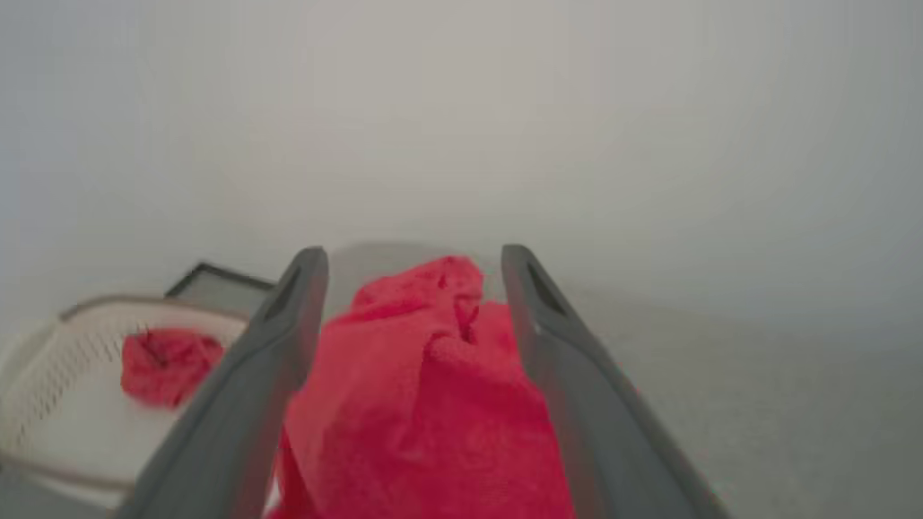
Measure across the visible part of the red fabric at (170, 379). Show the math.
Real span ≈ 11.0 cm
Opposite edges: (169, 407), (173, 329)
Span in pixels = √((173 − 169)² + (407 − 329)²) = 78 px
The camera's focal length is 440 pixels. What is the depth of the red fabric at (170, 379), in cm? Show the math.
Distance = focal length × real span / span in pixels = 440 × 11.0 / 78 = 62.1 cm
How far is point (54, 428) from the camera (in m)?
0.535
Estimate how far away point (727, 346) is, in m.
0.383
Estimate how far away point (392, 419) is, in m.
0.224
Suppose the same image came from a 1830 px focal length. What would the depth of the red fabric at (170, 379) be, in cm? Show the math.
Distance = focal length × real span / span in pixels = 1830 × 11.0 / 78 = 258.1 cm
